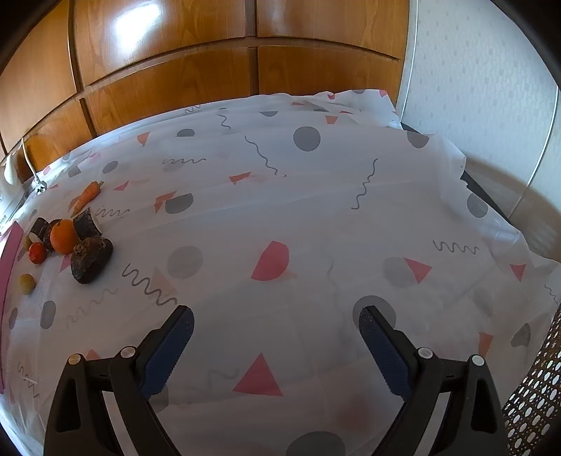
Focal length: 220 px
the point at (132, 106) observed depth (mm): 311
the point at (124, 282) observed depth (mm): 141
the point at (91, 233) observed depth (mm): 158
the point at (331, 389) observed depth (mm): 97
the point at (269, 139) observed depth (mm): 234
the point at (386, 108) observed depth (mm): 320
